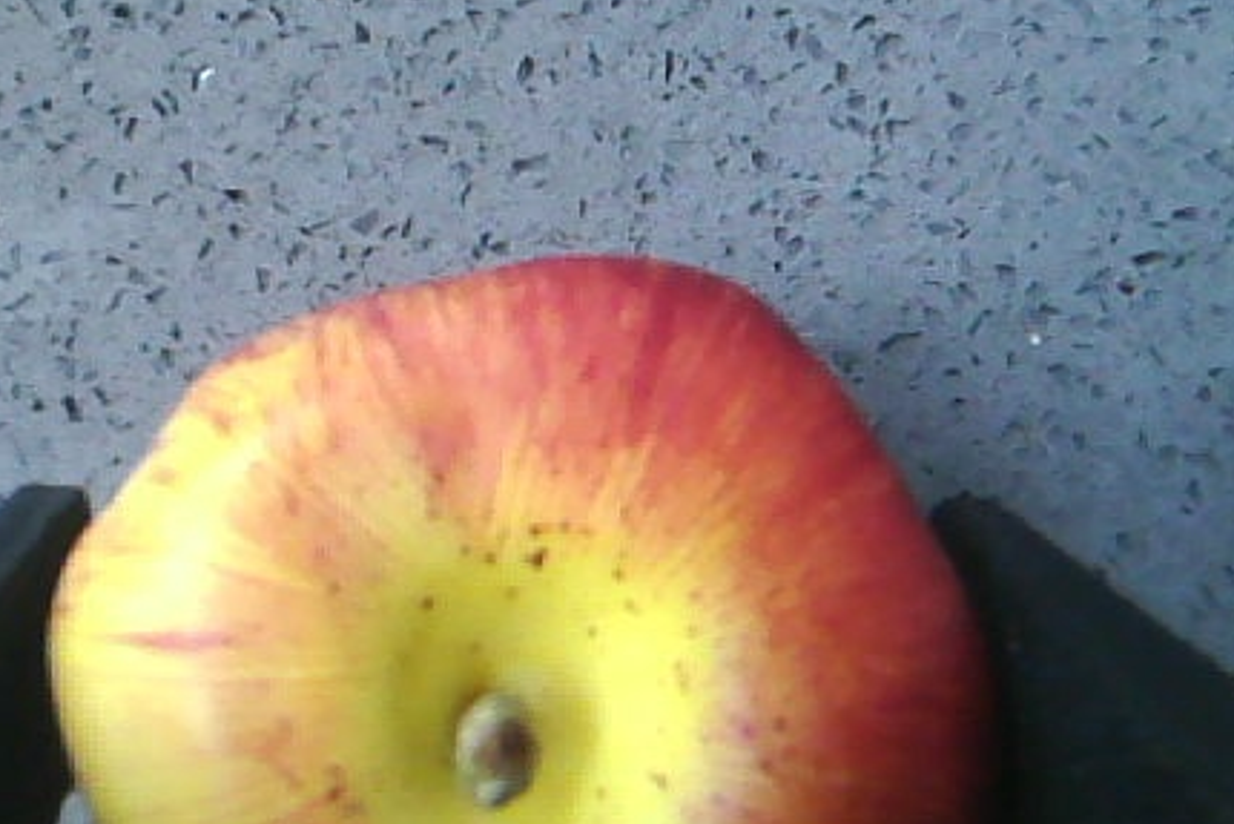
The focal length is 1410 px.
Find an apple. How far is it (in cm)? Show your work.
Position in the image: (515, 624)
Opposite edges: (53, 615), (968, 615)
Apparent span = 968 − 53 = 915 px
Physical span ≈ 6.3 cm
Depth = focal length × physical span ÷ apparent span = 1410 × 6.3 ÷ 915 = 9.7 cm
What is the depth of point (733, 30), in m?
0.16
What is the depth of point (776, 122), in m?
0.16
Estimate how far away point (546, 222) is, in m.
0.16
